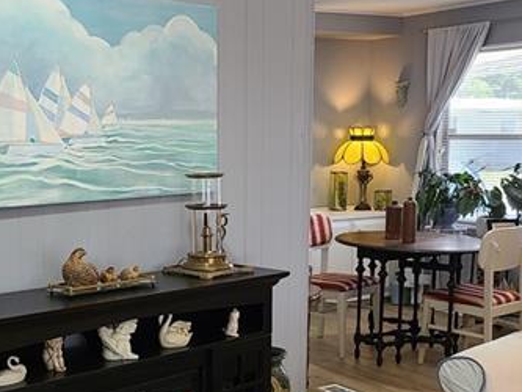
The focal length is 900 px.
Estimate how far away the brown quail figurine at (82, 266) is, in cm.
327.0
